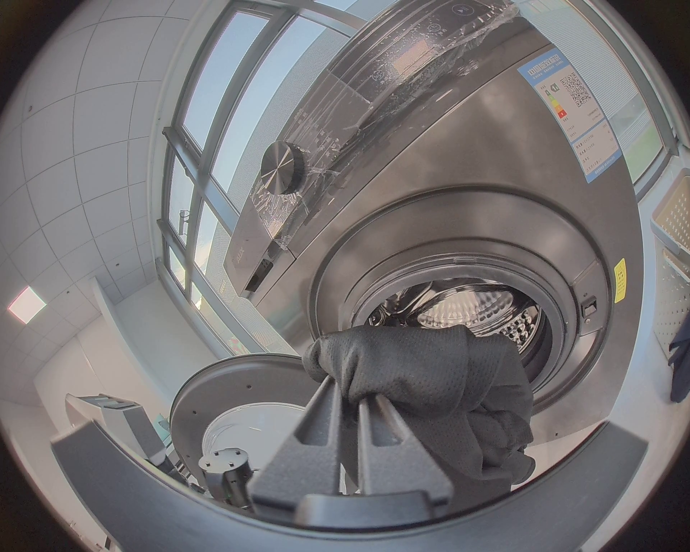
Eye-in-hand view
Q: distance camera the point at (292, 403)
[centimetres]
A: Measured from the camera, the point at (292, 403) is 29.1 cm away.
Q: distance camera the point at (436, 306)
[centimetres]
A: Measured from the camera, the point at (436, 306) is 54.3 cm away.
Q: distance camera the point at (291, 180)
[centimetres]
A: Measured from the camera, the point at (291, 180) is 18.0 cm away.
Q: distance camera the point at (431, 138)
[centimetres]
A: Measured from the camera, the point at (431, 138) is 12.4 cm away.
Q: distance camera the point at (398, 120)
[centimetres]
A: Measured from the camera, the point at (398, 120) is 12.5 cm away.
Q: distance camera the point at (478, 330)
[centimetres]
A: Measured from the camera, the point at (478, 330) is 47.8 cm away.
